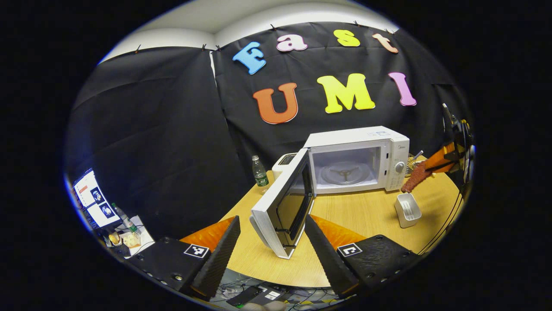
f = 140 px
how far away is the open microwave door seen at (x=282, y=207) from the camera in this shot
=> 25.6 cm.
how far the open microwave door seen at (x=282, y=207) from the spot at pixel (x=362, y=179)
=> 41.7 cm.
What depth would a depth sensor at the camera report for the spot at pixel (x=297, y=79)?
=> 76.9 cm.
Estimate, in the real 3D scene, the distance from the spot at pixel (x=383, y=182) to the bottle seen at (x=260, y=171).
=> 53.5 cm.
Please tell me the depth of the spot at pixel (x=265, y=94) as seen from the camera.
=> 84.7 cm.
does the spot at pixel (x=382, y=198) sit closer to the lens than the bottle seen at (x=260, y=171) does
Return a boolean.
=> True
